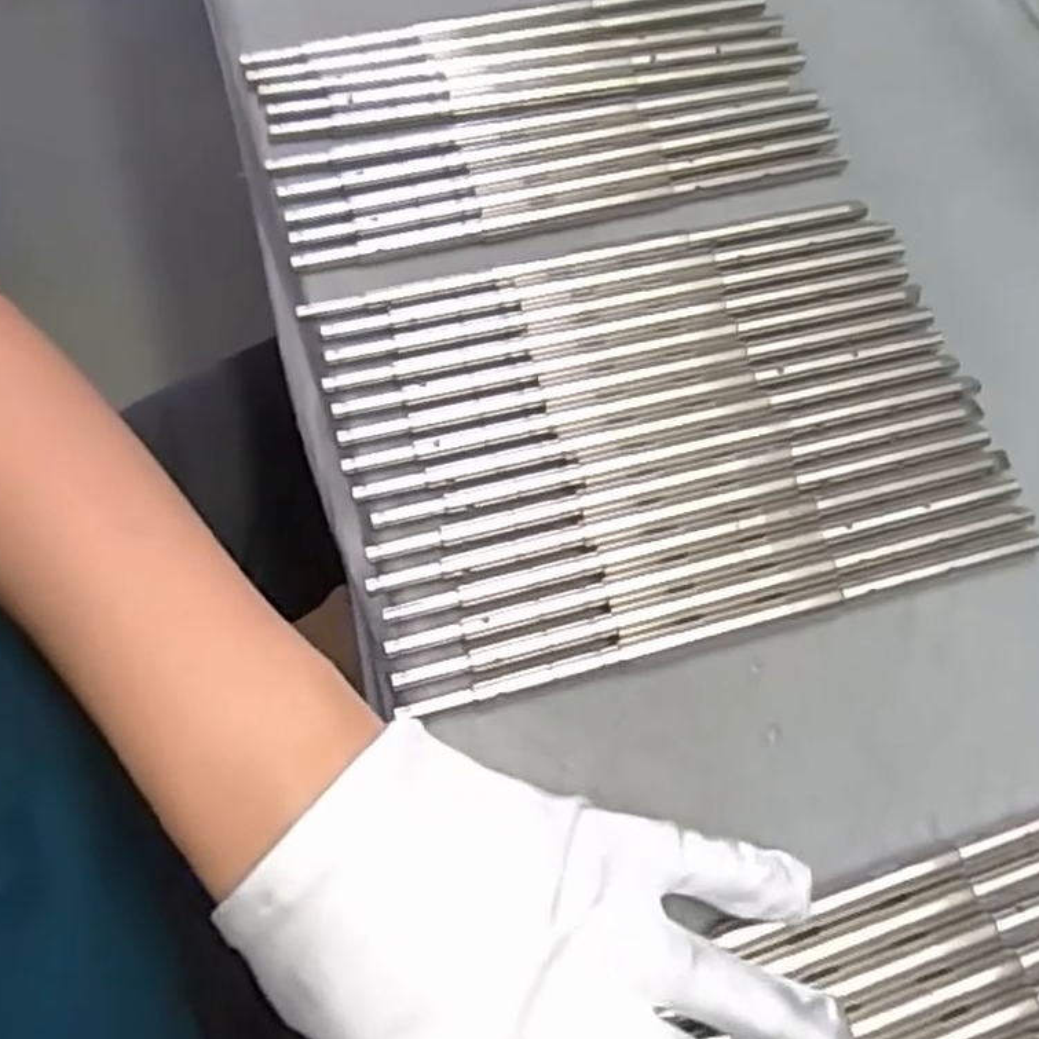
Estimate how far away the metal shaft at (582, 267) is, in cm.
36.6
